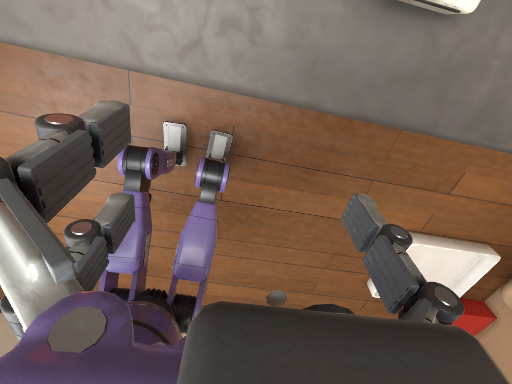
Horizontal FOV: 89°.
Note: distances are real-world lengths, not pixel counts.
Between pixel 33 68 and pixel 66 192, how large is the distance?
1315mm

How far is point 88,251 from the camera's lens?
0.116 metres

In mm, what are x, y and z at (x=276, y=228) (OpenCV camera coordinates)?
(119, 213, 1507)

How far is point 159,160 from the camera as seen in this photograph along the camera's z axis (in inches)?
31.38

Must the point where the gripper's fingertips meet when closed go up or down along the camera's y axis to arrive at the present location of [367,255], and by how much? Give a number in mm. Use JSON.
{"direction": "down", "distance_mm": 35}

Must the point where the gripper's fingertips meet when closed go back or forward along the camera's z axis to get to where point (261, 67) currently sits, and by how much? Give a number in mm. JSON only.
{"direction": "forward", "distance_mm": 198}

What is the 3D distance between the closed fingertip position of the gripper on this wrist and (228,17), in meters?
0.272

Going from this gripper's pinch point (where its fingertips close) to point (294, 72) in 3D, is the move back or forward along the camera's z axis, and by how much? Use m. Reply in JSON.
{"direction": "forward", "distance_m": 0.203}

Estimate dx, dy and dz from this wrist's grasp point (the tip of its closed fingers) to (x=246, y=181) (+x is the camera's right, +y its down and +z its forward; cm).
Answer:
(-4.3, -5.2, 116.8)

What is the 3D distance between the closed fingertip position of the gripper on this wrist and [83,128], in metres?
0.085

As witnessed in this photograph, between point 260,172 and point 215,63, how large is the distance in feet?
3.124

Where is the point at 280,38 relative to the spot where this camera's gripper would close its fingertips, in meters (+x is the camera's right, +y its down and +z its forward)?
(0.038, -0.196, 0.180)

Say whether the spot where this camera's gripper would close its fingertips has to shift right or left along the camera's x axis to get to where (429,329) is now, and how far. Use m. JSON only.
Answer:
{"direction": "right", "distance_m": 0.024}

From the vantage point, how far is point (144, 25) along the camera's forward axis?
0.323 m

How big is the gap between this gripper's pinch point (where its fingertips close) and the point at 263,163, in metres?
1.122

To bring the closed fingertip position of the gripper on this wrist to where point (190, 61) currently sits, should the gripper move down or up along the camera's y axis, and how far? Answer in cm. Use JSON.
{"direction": "up", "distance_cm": 17.3}

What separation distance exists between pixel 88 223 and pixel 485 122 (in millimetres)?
535

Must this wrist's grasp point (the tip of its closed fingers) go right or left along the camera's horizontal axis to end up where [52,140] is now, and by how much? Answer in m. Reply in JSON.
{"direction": "left", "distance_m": 0.060}

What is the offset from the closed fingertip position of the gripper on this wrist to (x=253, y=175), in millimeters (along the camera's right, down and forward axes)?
(-7, -81, 1149)

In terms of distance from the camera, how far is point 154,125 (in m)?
1.148
